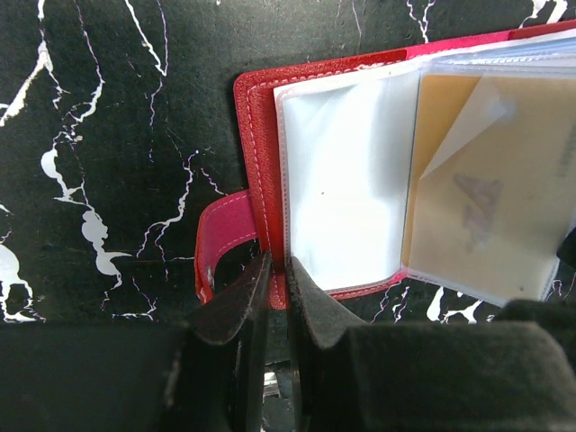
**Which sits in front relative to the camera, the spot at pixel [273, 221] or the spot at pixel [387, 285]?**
the spot at pixel [273, 221]

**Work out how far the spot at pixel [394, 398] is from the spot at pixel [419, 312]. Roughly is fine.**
roughly 18 cm

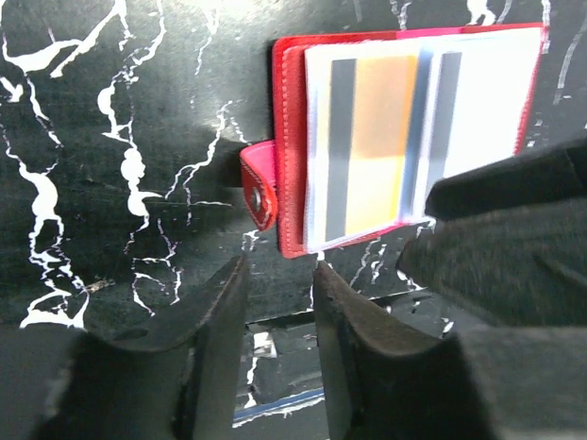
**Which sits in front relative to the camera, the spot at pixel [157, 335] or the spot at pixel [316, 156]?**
the spot at pixel [157, 335]

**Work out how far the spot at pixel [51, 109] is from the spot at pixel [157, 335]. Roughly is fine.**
roughly 10 cm

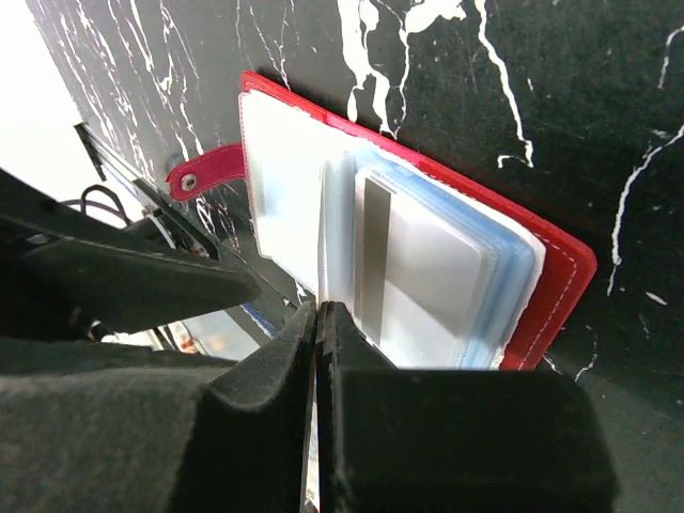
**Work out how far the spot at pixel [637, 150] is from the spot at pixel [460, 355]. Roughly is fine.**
roughly 8 cm

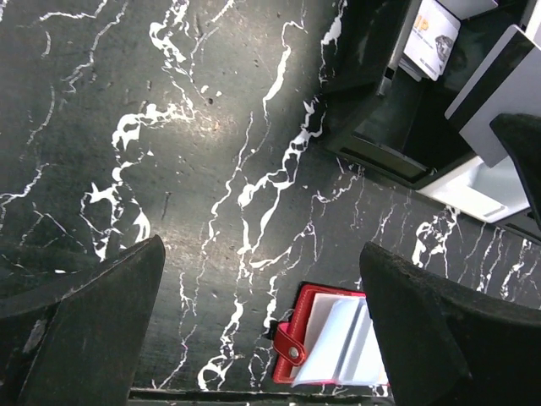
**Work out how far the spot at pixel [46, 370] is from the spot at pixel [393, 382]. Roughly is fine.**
roughly 10 cm

